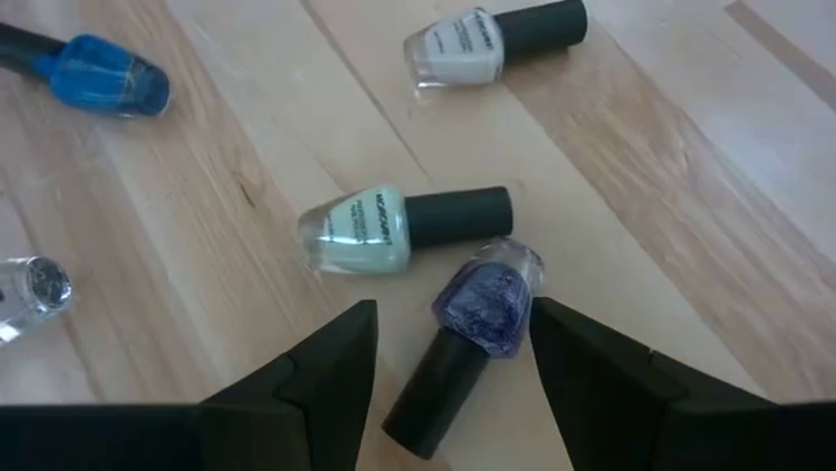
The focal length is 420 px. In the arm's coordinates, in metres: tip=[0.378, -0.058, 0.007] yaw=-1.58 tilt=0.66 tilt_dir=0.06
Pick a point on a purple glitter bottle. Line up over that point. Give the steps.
Purple glitter bottle: pixel (483, 302)
Going straight down, the gripper lands at: (459, 317)
Offset right in the picture ≈ 0.007 m
Offset up in the picture ≈ 0.004 m
Picture right, in the arm's axes = (cos(yaw), sin(yaw)) = (cos(-1.58), sin(-1.58)) = (-0.009, -1.000)
Picture up, in the arm's axes = (-sin(yaw), cos(yaw)) = (1.000, -0.009)
Move = offset right × picture right + offset up × picture up = 0.007 × (-0.009, -1.000) + 0.004 × (1.000, -0.009) = (0.004, -0.007) m
Target = tip + move = (0.378, -0.058) + (0.004, -0.007) = (0.382, -0.065) m
Length of the move = √(0.004² + (-0.007)²) = 0.008 m
Lined up before moving (within 0.02 m)? 0.008 < 0.02, so yes
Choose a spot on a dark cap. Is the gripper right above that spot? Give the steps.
Dark cap: pixel (457, 216)
Going straight down, the gripper lands at: (459, 317)
Offset right in the picture ≈ 0.001 m
Offset up in the picture ≈ 0.030 m
Picture right, in the arm's axes = (cos(yaw), sin(yaw)) = (cos(-1.58), sin(-1.58)) = (-0.009, -1.000)
Picture up, in the arm's axes = (-sin(yaw), cos(yaw)) = (1.000, -0.009)
Move = offset right × picture right + offset up × picture up = 0.001 × (-0.009, -1.000) + 0.030 × (1.000, -0.009) = (0.030, -0.001) m
Target = tip + move = (0.378, -0.058) + (0.030, -0.001) = (0.408, -0.059) m
Length of the move = √(0.030² + (-0.001)²) = 0.030 m
Lined up (within 0.02 m)? 0.030 ≥ 0.02, so no
